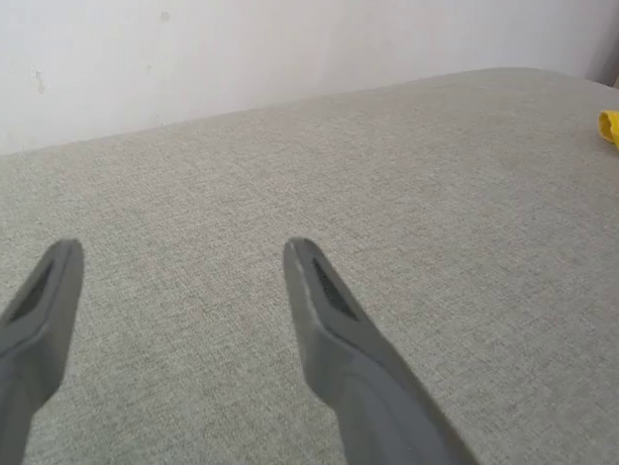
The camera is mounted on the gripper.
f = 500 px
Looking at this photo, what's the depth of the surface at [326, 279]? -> 9.3 cm
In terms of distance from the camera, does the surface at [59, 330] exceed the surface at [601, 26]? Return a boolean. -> False
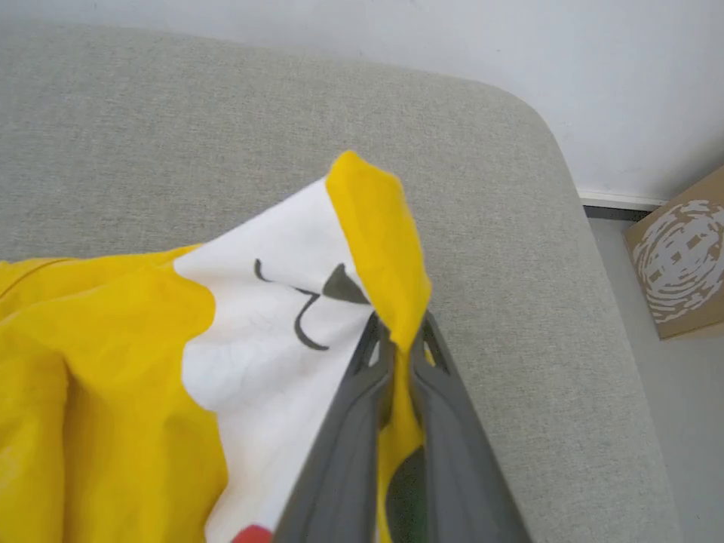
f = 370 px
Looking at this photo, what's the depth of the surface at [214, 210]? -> 22.0 cm
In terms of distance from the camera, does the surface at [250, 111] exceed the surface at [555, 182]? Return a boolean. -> False
